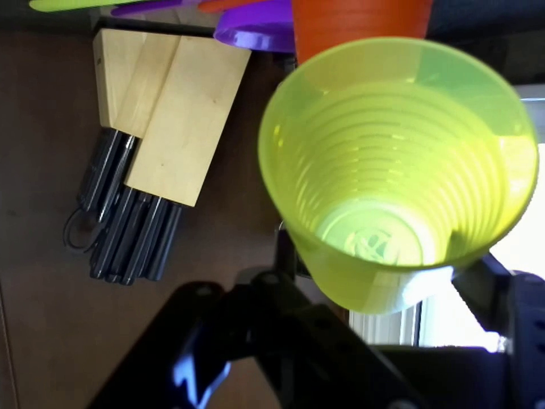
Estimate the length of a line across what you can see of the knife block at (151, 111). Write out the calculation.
True size ≈ 19.4 cm
Edges: (128, 185), (175, 35)
Size in the image = sqrt((175 - 128)^2 + (185 - 35)^2) = 157 px
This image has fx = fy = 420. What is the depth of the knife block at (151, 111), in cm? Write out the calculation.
Distance from the camera = focal length * true size / size in the image = 420 * 19.4 / 157 = 51.9 cm
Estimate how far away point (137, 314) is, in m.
0.684
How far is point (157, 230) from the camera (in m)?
0.557
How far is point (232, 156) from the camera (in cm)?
70.5
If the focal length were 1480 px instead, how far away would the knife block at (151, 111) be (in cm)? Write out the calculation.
Distance from the camera = focal length * true size / size in the image = 1480 * 19.4 / 157 = 182.9 cm
